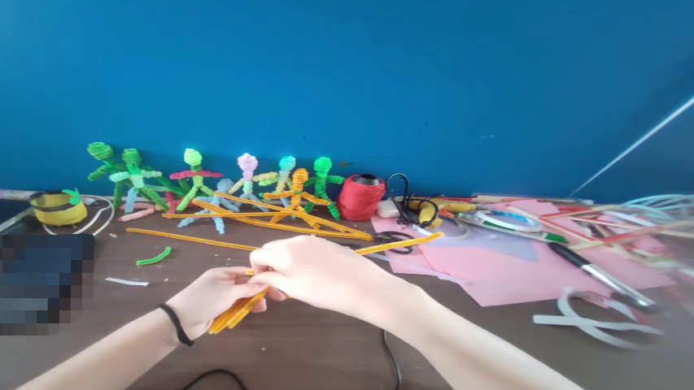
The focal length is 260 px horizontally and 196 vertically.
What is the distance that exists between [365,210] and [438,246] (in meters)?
0.130

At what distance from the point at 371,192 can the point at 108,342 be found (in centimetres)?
39.4

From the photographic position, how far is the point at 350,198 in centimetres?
44.9

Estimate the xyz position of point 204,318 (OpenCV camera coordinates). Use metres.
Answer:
(-0.111, 0.132, 0.172)

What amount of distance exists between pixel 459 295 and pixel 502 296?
5.3cm

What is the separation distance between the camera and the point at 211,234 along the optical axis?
0.354 m

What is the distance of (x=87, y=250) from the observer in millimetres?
258

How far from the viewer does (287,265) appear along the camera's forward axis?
168mm

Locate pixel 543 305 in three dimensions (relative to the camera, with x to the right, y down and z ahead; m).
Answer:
(0.234, 0.186, 0.378)

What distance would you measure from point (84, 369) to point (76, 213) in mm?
311

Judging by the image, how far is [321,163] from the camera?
17.15 inches

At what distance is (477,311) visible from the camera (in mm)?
343

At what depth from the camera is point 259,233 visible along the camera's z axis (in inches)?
15.12

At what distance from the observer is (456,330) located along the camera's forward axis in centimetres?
17.5

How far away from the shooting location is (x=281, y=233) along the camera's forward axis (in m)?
0.397

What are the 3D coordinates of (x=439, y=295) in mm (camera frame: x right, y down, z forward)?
(113, 169, 349)
